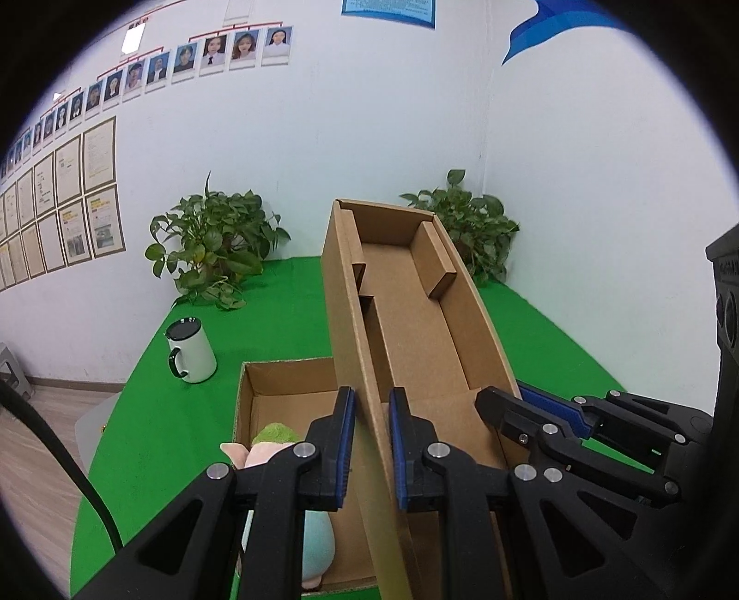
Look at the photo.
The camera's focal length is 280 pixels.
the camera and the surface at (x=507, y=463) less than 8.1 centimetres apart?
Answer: no
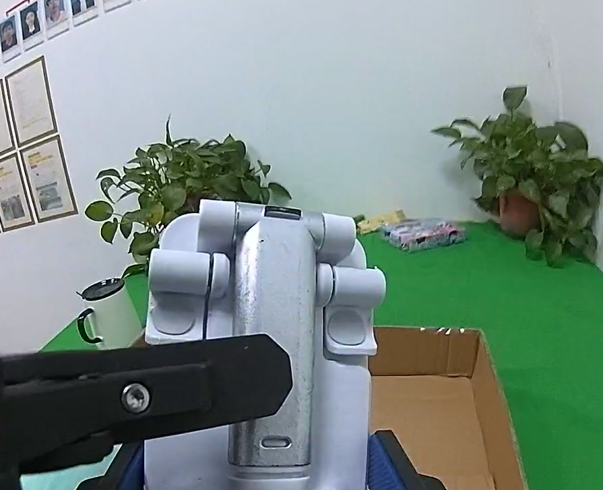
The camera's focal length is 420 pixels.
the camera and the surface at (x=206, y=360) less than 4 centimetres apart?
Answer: no
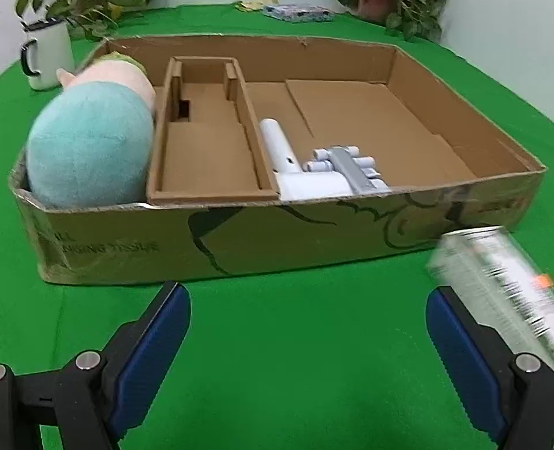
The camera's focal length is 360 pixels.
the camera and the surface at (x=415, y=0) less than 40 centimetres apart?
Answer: no
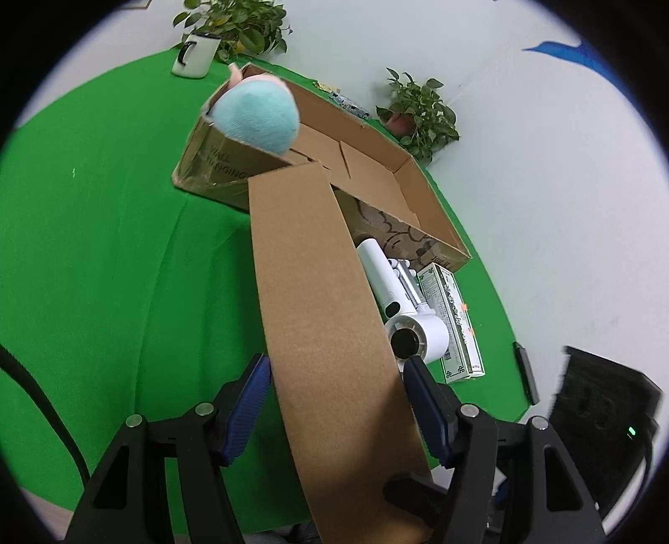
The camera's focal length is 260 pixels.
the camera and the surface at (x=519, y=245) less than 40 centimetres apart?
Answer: no
